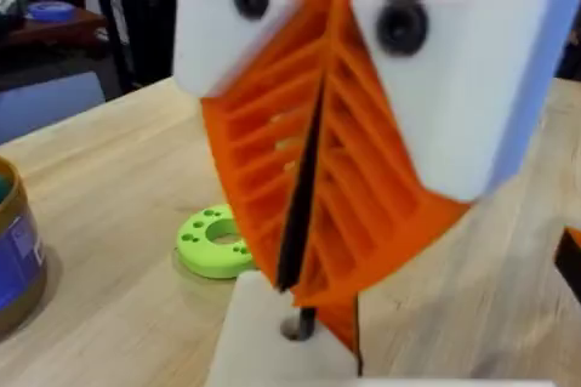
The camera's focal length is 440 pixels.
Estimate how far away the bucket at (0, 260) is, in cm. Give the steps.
True size ≈ 12.6 cm
Edges: (8, 161), (8, 331)
Size in pixels = 331 - 161 = 170 px
Depth = focal length · true size / size in pixels = 440 · 12.6 / 170 = 32.6 cm
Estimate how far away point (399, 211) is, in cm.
11.4
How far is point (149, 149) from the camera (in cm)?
55.4
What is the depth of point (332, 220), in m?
0.131
